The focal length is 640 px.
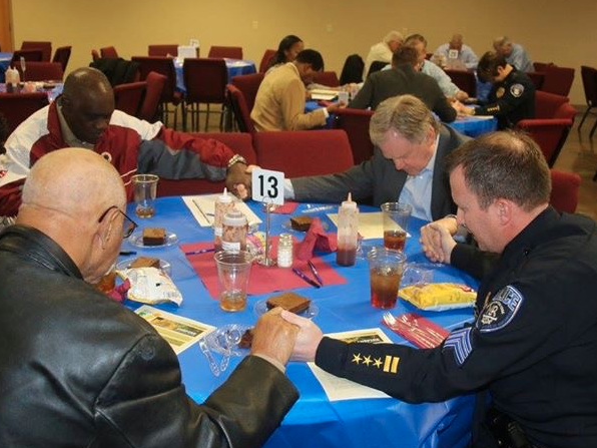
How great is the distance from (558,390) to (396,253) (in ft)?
2.03

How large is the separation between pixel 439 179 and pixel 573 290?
143 cm

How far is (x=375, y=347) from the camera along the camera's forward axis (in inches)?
61.2

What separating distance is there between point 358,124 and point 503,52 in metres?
5.63

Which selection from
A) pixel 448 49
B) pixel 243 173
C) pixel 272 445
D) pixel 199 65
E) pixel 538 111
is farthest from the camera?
pixel 448 49

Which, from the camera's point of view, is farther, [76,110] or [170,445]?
[76,110]

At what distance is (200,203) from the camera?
2827 mm

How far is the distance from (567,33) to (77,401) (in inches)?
529

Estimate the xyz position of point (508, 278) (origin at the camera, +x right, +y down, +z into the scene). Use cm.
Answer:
(51, 13, 158)

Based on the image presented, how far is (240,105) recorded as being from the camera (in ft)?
18.5

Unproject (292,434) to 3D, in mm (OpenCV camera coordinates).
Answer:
(-13, 478, 1467)

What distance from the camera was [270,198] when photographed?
224 centimetres

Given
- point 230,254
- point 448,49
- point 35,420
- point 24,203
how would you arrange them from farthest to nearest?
point 448,49 → point 230,254 → point 24,203 → point 35,420

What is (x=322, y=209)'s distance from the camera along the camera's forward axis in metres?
2.86

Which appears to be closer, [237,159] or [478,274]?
[478,274]

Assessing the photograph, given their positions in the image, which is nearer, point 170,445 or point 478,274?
point 170,445

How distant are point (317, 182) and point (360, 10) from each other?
999 cm

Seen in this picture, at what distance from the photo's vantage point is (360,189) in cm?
307

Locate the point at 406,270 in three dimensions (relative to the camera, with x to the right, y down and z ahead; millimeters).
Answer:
(361, 155, 2175)

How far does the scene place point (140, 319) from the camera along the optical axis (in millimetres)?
1160

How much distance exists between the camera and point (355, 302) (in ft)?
6.38

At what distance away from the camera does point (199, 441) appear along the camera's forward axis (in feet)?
3.79

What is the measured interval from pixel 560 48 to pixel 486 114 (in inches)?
296
